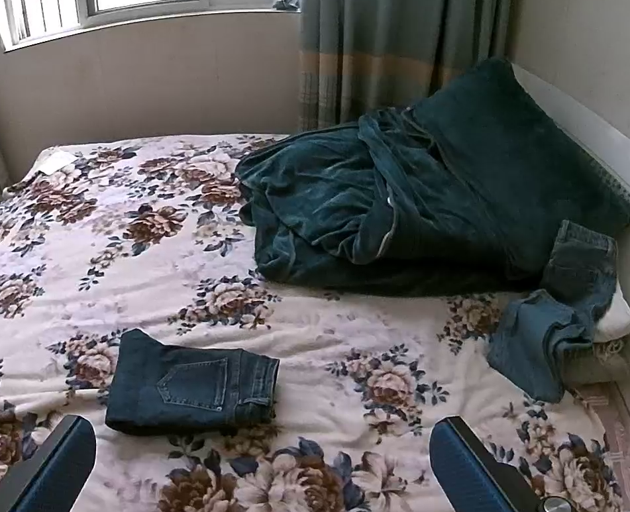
The depth at the spot at pixel (124, 187) is 1.24 metres.
From the lens, the spot at pixel (204, 373) is about 0.70 metres away.
In this image, the depth of the spot at pixel (354, 75) is roughly 1.58 metres.
The real-world distance between the spot at pixel (456, 212) and the spot at pixel (204, 373) is approximately 0.69 metres.
From the viewpoint of this photo, the spot at pixel (456, 212) is 0.96 metres away.
The estimated depth of the spot at pixel (542, 33) from the camera is 1.25 metres.
In camera coordinates, the spot at pixel (34, 387) has a depth of 0.64 metres.
The Euclidean distance from the spot at pixel (124, 187) to the spot at pixel (34, 387) measures 0.78 metres.
